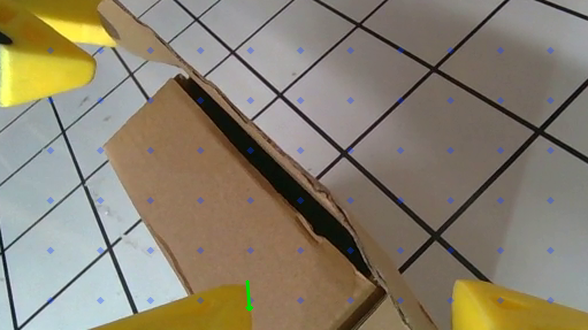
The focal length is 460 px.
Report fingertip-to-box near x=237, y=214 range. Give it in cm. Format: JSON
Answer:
{"result_cm": 7.8}
